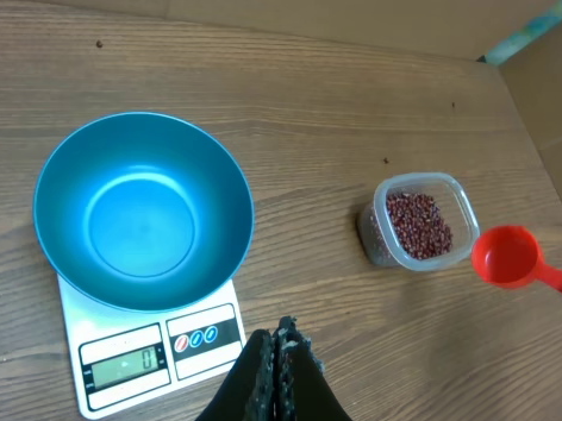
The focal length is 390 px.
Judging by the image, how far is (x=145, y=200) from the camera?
1.199 ft

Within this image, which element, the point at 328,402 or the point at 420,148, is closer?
the point at 328,402

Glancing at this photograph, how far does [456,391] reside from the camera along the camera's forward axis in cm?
50.0

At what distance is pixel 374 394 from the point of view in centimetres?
44.6

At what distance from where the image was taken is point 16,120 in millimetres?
378

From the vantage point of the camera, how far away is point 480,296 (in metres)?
0.581

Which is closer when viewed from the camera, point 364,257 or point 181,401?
point 181,401

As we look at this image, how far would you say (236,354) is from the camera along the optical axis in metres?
0.378

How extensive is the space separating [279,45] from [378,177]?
0.807 feet

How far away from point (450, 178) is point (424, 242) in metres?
0.097

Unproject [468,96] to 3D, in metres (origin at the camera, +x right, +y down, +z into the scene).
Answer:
(0.373, -0.226, 0.768)

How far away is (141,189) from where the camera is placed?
0.366m

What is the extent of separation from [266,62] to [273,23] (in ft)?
0.214

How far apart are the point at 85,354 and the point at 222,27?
44.3cm

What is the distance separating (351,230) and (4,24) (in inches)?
18.11

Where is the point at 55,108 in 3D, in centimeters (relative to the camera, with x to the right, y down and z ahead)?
(-23.4, -10.6, 39.8)

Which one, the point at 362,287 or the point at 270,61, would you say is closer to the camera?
the point at 362,287

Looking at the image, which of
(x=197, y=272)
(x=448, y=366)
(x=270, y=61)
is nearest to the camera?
(x=197, y=272)

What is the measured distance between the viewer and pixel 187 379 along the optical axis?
35.1cm

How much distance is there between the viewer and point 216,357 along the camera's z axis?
368mm

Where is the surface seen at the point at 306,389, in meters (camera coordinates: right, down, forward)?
(0.004, 0.030, 0.064)

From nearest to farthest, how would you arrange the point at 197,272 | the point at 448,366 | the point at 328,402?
1. the point at 328,402
2. the point at 197,272
3. the point at 448,366

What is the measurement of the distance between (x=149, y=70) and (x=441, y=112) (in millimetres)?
511
